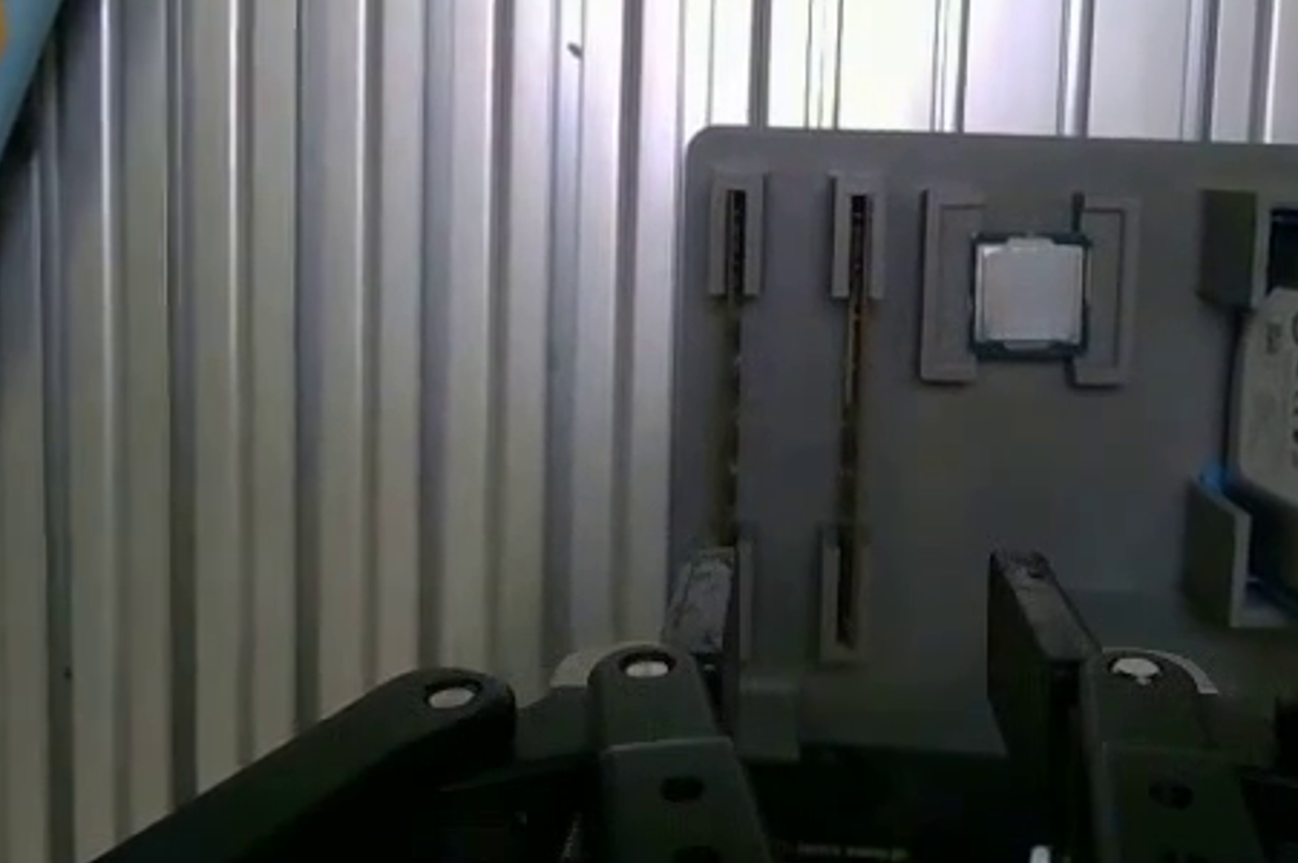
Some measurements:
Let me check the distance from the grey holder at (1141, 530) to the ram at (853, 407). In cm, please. Around 10.0 cm, point to point.
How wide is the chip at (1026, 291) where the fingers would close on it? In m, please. Roughly 0.033 m.
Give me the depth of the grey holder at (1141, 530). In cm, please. The grey holder at (1141, 530) sits about 35.8 cm away.
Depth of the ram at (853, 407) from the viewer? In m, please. 0.350 m from the camera.
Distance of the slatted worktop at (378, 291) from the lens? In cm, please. Depth: 35.6 cm.
